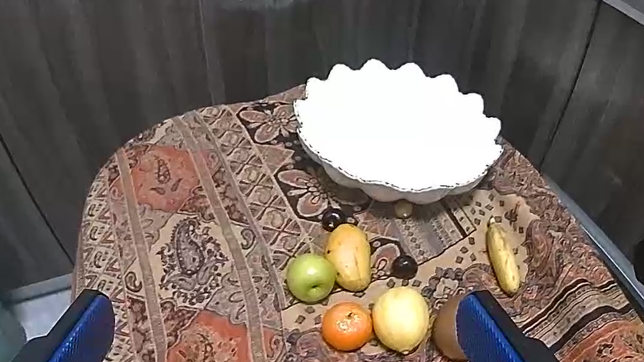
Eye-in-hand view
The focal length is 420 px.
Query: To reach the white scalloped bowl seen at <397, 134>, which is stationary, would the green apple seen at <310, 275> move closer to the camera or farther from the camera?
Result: farther
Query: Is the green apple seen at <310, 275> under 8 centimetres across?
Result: Yes
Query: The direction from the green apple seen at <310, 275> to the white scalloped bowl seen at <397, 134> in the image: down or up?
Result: up
